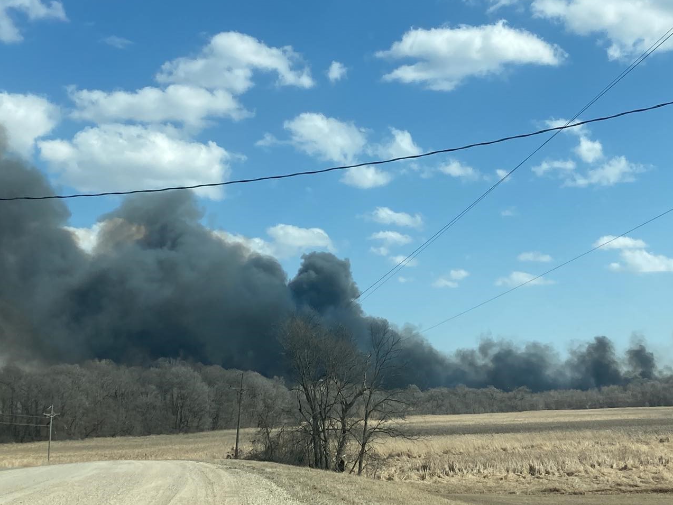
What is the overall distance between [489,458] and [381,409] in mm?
7560

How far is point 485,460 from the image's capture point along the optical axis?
43.4 meters

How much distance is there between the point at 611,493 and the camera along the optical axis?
31076 mm

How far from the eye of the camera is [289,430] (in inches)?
1823

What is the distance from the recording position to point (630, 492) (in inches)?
1227

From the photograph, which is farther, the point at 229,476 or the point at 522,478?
the point at 522,478

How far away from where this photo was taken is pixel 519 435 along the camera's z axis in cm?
6494

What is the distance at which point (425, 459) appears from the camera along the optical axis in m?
46.9

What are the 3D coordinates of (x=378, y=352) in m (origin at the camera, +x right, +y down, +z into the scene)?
(2.83, 6.79, 47.37)

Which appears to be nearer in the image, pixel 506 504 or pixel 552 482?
pixel 506 504

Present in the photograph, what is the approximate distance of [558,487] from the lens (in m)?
33.2

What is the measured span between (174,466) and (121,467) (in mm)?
2522

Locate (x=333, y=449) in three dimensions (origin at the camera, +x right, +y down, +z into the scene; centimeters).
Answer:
(-16, 1250, 4464)

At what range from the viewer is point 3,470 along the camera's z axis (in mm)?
42233

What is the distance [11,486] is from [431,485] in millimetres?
21354

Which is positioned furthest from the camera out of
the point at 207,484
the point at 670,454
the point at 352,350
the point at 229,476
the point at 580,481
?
the point at 352,350

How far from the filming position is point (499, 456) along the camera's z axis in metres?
45.4

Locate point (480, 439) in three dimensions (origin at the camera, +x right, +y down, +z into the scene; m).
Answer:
(12.55, 16.28, 61.03)

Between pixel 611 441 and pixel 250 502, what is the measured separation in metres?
42.6

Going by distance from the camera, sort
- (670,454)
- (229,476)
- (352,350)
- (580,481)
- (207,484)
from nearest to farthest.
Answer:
(207,484) → (229,476) → (580,481) → (670,454) → (352,350)

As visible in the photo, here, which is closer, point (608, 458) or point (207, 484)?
point (207, 484)

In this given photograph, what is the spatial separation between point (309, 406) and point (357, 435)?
4.84m

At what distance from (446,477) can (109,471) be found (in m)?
18.8
